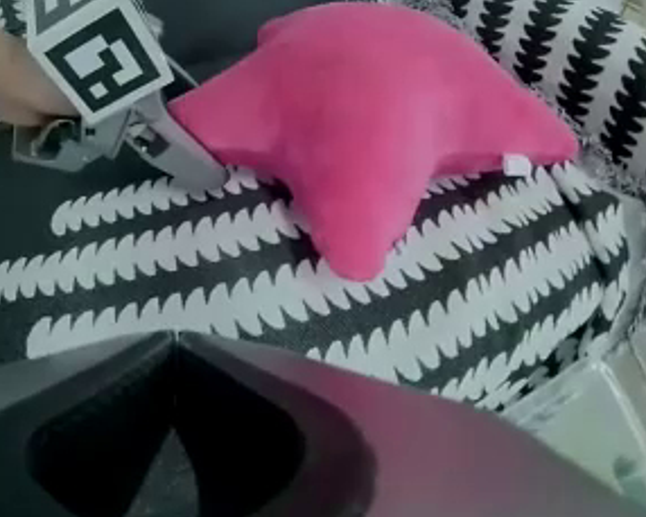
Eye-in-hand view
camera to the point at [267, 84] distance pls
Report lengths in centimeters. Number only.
24.0
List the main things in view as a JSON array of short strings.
["pink star-shaped plush pillow", "black and white patterned cushion", "gripper finger with square marker", "dark gripper part in the foreground", "clear container"]
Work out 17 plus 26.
43
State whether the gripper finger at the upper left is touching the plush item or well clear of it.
touching it
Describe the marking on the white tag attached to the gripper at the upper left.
black-and-white square fiducial marker
